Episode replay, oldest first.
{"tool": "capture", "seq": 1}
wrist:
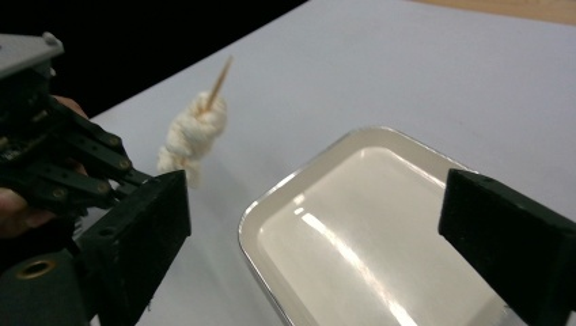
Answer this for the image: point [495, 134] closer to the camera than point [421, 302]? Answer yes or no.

no

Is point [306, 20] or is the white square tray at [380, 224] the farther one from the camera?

Point [306, 20], I'd say.

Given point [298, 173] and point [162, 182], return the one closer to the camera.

Point [162, 182] is the nearer one.

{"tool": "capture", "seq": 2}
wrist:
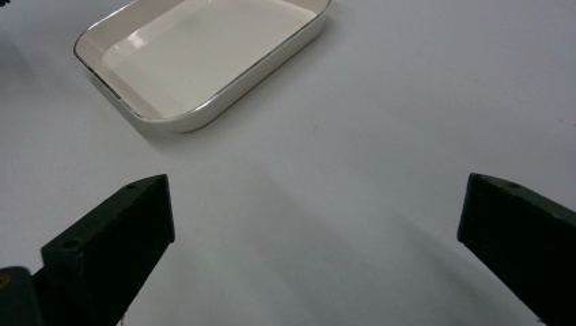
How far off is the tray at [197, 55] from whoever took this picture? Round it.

21 cm or so.

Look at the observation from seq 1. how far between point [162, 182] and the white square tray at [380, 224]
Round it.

Somewhere around 16 cm.

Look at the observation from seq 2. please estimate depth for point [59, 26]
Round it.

That's 28 cm.

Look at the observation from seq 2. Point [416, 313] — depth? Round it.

Around 10 cm.

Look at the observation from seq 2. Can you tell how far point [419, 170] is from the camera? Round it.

The depth is 13 cm.

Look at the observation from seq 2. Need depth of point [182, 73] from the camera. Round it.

About 20 cm from the camera.

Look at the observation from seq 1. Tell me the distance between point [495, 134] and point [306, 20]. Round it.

They're about 36 cm apart.

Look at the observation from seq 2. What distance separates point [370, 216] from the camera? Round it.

I'd say 13 cm.

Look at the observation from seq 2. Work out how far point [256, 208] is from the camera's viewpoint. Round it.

14 cm from the camera.

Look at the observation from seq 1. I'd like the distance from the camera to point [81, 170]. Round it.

20 cm.

